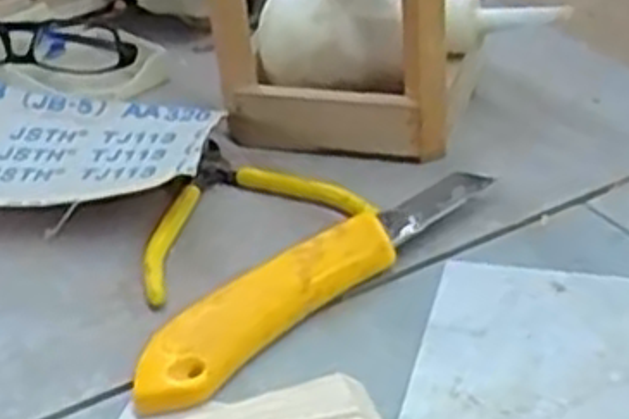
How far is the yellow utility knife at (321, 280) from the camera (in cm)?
46.3
